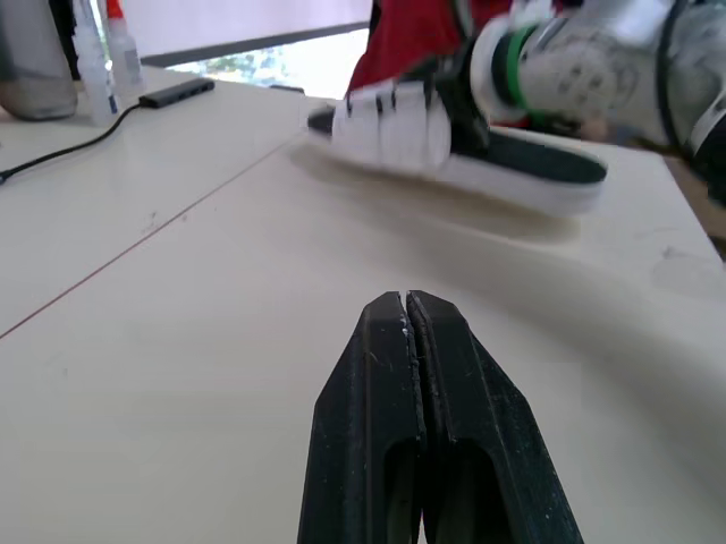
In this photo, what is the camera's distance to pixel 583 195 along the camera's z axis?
0.31 m

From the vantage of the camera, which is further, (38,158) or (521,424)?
(38,158)

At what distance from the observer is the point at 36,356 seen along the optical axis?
0.21 m

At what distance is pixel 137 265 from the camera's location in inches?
10.57

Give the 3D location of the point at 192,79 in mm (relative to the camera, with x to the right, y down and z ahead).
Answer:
(-226, -254, 581)

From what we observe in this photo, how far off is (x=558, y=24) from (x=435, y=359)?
27.2cm

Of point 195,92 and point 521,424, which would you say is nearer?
point 521,424

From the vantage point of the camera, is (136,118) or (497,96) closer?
(497,96)

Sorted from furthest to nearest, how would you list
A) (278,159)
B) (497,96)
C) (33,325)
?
(278,159), (497,96), (33,325)

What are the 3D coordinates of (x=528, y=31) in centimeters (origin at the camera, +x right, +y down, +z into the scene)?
(10.3, -15.2, 27.8)

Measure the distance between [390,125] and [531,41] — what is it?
0.11 m

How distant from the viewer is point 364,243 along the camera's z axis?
307mm

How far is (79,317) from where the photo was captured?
0.23 metres

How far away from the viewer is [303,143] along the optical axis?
451 mm

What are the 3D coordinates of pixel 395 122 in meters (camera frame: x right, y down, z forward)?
(0.024, -0.115, 0.343)

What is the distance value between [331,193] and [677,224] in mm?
294

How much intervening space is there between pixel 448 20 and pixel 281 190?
0.60 m

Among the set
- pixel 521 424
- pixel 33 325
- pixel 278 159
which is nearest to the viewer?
pixel 521 424

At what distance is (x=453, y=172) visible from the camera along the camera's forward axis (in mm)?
336

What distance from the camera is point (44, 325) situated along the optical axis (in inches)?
8.77

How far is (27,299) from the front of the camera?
237 mm

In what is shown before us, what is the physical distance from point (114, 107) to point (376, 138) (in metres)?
0.29

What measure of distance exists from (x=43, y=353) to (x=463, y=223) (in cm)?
27.1
